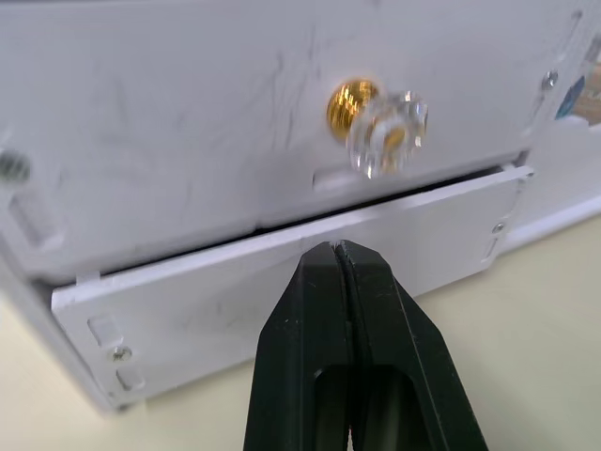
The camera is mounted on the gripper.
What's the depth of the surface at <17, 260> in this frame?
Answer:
7.4 cm
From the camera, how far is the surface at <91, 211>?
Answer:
7.5 cm
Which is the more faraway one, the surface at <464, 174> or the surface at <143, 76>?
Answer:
The surface at <464, 174>
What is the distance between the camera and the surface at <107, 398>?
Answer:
10.7 cm
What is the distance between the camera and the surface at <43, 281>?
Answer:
8.1 cm
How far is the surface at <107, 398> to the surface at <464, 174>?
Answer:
12.6 cm
